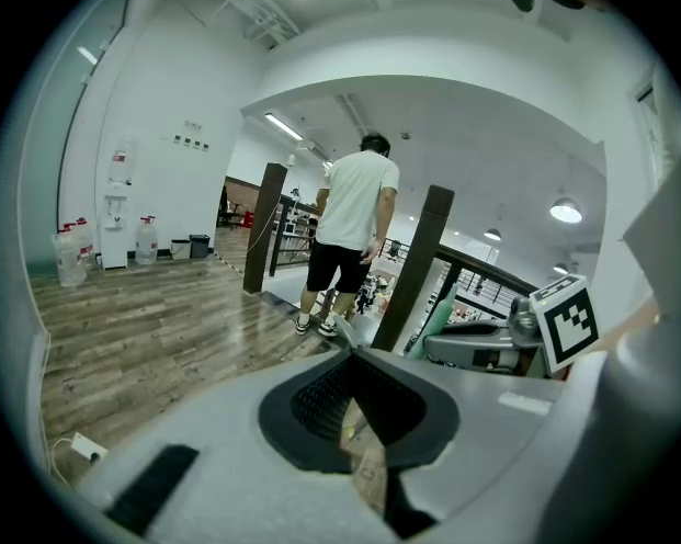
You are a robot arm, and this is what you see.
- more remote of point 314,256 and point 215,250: Point 215,250
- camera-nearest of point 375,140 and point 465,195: Point 375,140
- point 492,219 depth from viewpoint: 13 ft
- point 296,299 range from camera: 8 ft
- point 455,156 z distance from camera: 10 ft
